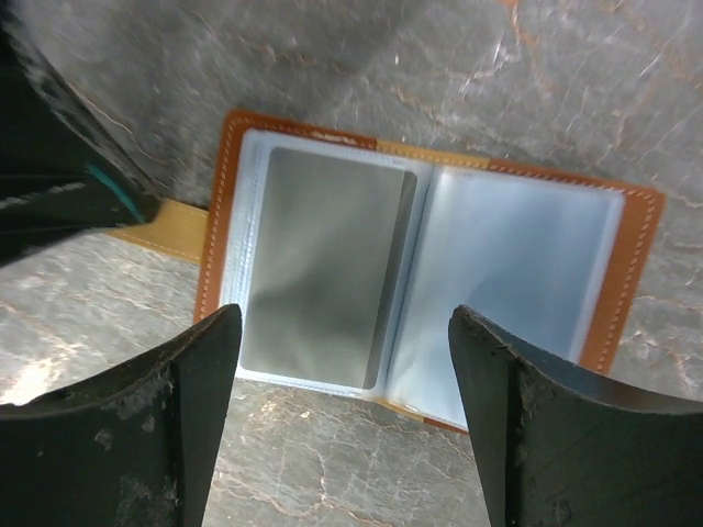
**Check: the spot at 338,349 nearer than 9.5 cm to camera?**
No

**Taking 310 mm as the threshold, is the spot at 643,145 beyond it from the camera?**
No

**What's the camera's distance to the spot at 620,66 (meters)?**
About 0.161 m.

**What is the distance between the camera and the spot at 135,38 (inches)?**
6.3 in from the camera.

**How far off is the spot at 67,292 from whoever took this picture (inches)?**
Maybe 7.0 in.

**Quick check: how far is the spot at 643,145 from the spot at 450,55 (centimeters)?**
~8.3 cm

